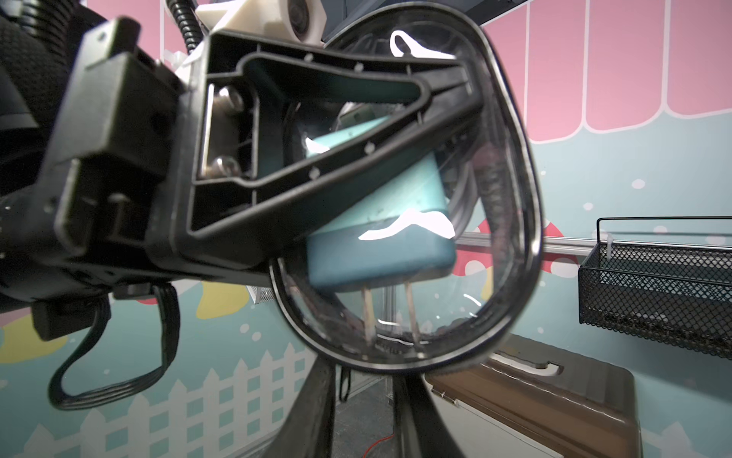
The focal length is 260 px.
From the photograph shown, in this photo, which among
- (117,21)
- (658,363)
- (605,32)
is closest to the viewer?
(117,21)

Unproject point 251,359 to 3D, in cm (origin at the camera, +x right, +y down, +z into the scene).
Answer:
(-26.2, 30.9, 61.9)

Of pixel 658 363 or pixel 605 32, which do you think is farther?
pixel 605 32

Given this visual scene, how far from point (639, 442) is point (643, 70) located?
0.549 meters

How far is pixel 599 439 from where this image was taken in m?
0.367

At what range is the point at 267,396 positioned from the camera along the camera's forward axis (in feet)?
2.127

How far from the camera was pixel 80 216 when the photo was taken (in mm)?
50

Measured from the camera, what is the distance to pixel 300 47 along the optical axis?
7.2 centimetres

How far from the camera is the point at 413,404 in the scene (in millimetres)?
67

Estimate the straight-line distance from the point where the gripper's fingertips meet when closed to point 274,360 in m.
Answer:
0.663

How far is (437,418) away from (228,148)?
82 mm

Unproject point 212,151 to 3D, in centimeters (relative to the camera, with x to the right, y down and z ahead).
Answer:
(-3.6, -1.6, 6.2)

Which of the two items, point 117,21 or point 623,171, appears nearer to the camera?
point 117,21

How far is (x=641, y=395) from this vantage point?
450mm

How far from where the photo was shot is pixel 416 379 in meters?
0.077

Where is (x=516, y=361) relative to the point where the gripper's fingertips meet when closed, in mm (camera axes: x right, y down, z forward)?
(290, 190, 379)

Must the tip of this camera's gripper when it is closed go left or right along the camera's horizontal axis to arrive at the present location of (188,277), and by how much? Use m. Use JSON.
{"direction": "left", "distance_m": 0.052}

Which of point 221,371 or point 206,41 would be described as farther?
point 221,371

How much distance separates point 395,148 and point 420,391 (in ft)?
0.201

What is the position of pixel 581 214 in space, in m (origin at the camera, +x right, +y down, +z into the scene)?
(0.448, -0.015, 0.515)

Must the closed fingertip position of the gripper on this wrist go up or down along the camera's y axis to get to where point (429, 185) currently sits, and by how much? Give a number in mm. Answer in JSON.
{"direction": "up", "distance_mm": 59}

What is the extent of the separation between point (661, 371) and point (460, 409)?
1.109 ft

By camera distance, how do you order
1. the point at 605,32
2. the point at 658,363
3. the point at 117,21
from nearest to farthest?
the point at 117,21 → the point at 658,363 → the point at 605,32

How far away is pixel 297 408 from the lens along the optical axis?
66 mm

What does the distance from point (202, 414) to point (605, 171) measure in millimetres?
946

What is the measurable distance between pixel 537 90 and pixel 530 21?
153 millimetres

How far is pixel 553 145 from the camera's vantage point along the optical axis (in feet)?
1.816
